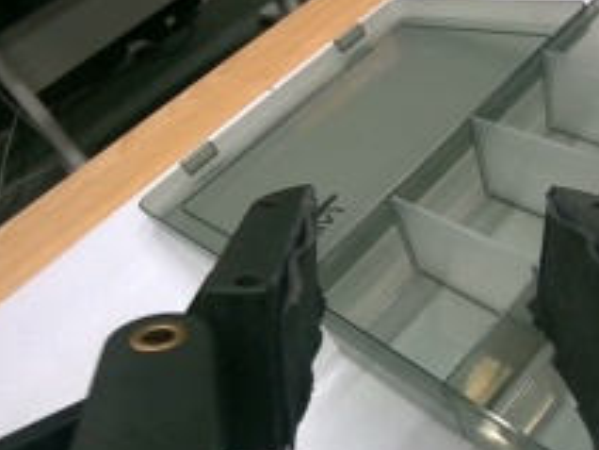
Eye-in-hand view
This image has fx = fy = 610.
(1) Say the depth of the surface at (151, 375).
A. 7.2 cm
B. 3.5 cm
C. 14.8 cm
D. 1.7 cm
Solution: A
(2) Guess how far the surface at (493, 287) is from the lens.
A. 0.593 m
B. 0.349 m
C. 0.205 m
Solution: C
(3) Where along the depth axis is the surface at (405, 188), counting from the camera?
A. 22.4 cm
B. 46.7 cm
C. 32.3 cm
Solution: A
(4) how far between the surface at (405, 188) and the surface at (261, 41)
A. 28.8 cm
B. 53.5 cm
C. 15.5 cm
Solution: A
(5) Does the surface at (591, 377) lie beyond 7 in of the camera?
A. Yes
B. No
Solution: B
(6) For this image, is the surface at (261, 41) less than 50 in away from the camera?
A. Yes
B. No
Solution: A
